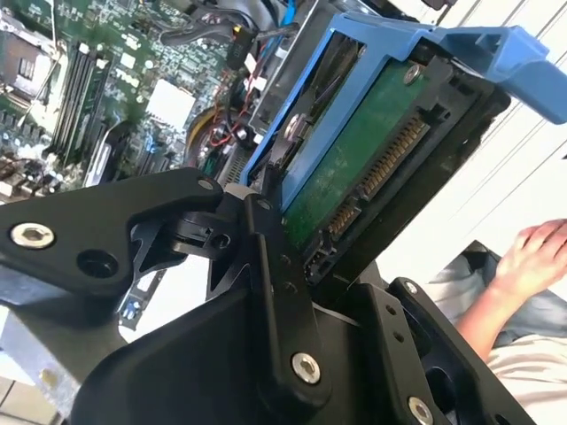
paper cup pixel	Not in frame
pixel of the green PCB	x=354, y=158
